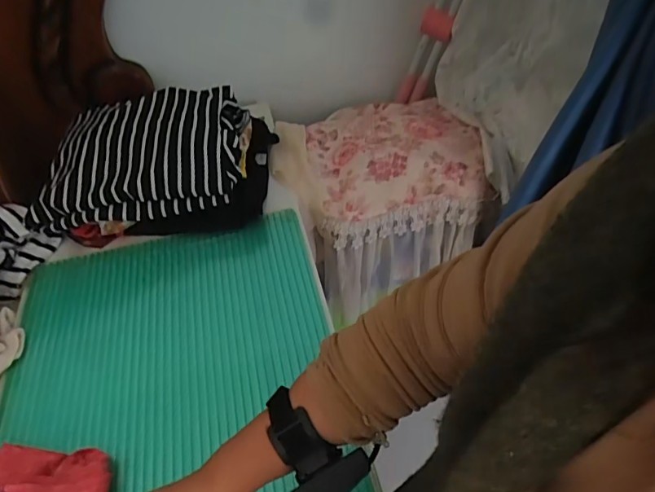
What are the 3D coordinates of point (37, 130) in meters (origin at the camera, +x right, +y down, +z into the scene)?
(-0.585, -0.232, 0.993)

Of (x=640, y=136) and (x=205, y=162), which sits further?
(x=205, y=162)

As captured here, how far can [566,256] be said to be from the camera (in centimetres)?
23.5

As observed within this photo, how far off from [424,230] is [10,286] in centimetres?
69.1

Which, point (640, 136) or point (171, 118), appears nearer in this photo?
point (640, 136)

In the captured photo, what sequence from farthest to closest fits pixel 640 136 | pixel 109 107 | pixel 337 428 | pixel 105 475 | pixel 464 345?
1. pixel 109 107
2. pixel 105 475
3. pixel 337 428
4. pixel 464 345
5. pixel 640 136

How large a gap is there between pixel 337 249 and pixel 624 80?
1.584 ft

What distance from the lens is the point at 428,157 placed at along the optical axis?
88.9cm

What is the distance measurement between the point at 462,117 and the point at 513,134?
0.121 meters

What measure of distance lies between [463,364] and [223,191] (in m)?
0.497

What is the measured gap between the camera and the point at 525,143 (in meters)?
0.933

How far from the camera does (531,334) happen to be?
10.26 inches

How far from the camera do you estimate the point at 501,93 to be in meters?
0.997

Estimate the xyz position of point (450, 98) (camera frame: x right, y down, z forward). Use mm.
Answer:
(268, -322, 1079)

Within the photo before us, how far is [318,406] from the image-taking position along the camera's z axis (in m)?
0.402

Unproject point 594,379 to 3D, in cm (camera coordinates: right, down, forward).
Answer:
(11.1, 5.6, 20.5)

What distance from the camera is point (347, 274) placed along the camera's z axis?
3.067ft

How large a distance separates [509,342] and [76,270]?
0.704 meters

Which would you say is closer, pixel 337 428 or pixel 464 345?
pixel 464 345

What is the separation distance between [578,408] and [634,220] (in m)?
0.084

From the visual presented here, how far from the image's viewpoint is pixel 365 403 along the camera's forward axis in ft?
1.307

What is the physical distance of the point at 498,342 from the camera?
0.278 meters

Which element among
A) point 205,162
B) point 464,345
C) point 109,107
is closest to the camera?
point 464,345
